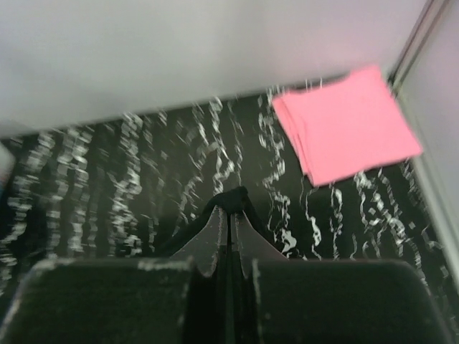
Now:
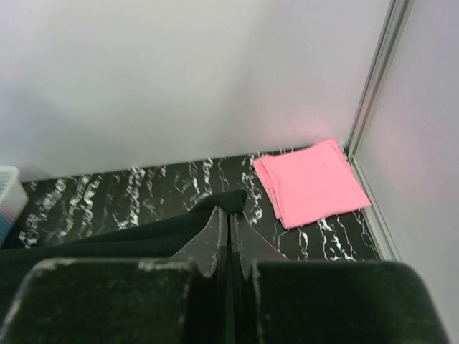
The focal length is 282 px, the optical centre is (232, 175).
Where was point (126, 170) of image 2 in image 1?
[120, 119]
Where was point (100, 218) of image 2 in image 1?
[94, 178]
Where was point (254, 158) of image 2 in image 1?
[274, 94]
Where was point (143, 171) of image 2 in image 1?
[140, 120]
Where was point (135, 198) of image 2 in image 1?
[134, 154]
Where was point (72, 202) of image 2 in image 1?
[62, 160]
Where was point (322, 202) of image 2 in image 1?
[360, 152]
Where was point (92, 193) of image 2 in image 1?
[85, 150]
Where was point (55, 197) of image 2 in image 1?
[45, 156]
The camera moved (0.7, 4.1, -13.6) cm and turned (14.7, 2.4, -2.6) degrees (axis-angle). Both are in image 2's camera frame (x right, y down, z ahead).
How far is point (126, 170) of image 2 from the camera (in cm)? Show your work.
Match in image 1: (120, 119)
Lens distortion: small
Without the rotation = (120, 119) rotated by (-14.7, -2.4, 2.6) degrees = (109, 186)
Shift in x = 109 - 126 = -17 px
Pixels from centre = 109 - 232 = -123 px
Depth = (focal length * move right - pixels from centre * move ahead) / shift = (282 * 0.7 - (-123) * (-13.6)) / (-17) = (197.4 - 1672.8) / (-17) = -1475.4 / (-17) = 86.8 cm
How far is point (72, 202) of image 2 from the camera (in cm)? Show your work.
Match in image 1: (62, 160)
Lens distortion: small
Without the rotation = (62, 160) rotated by (-14.7, -2.4, 2.6) degrees = (42, 225)
Shift in x = 42 - 72 = -30 px
Pixels from centre = 42 - 232 = -190 px
Depth = (focal length * move right - pixels from centre * move ahead) / shift = (282 * 0.7 - (-190) * (-13.6)) / (-30) = (197.4 - 2584) / (-30) = -2386.6 / (-30) = 79.6 cm
